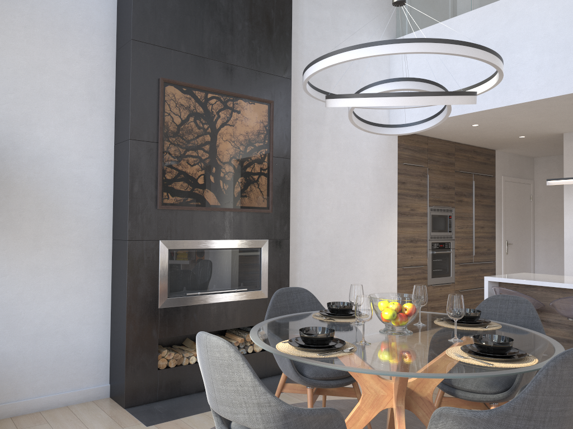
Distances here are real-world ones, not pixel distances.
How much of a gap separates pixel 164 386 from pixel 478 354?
249cm

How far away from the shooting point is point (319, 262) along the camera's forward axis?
5149 millimetres

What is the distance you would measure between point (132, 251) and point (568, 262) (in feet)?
16.7

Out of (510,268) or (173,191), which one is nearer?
(173,191)

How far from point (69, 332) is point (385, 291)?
3486 millimetres

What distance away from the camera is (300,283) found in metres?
4.99

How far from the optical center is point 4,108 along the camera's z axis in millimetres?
3386

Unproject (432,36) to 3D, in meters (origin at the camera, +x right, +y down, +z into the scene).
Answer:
(1.60, -1.96, 5.43)

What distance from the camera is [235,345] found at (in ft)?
13.6

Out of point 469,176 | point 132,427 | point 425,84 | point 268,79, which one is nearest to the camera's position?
point 425,84

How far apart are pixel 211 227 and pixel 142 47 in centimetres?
146

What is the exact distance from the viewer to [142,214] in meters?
3.65

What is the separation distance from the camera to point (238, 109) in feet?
13.7

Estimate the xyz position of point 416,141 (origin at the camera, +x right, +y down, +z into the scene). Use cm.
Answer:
(162, -92, 619)

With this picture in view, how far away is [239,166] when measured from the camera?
4157 mm

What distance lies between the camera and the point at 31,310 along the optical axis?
347 cm

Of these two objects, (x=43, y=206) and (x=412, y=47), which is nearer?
(x=412, y=47)

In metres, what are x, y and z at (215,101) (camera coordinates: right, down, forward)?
(-0.57, -0.91, 4.03)

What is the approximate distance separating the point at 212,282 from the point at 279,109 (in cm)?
165

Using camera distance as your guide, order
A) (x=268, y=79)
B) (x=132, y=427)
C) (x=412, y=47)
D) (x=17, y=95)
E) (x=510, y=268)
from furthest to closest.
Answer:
(x=510, y=268) > (x=268, y=79) > (x=17, y=95) > (x=132, y=427) > (x=412, y=47)

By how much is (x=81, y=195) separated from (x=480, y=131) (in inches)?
181

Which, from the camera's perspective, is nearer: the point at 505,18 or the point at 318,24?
the point at 505,18

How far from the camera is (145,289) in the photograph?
12.0 feet
